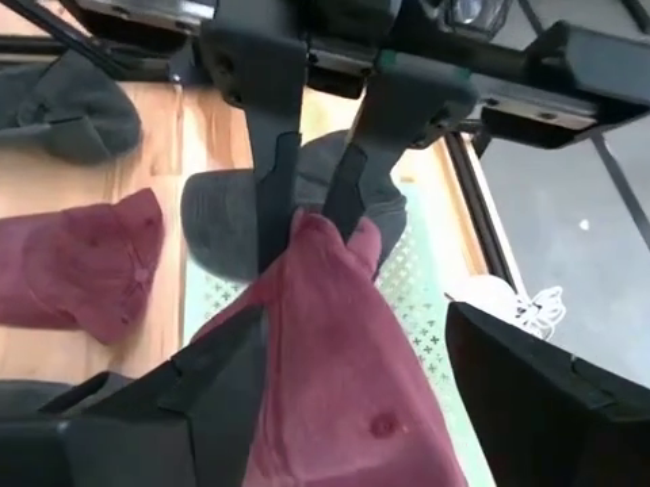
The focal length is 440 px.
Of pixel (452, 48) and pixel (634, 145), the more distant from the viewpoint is pixel (634, 145).
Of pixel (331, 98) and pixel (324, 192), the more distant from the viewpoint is pixel (331, 98).
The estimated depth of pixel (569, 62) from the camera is 12.2 centimeters.
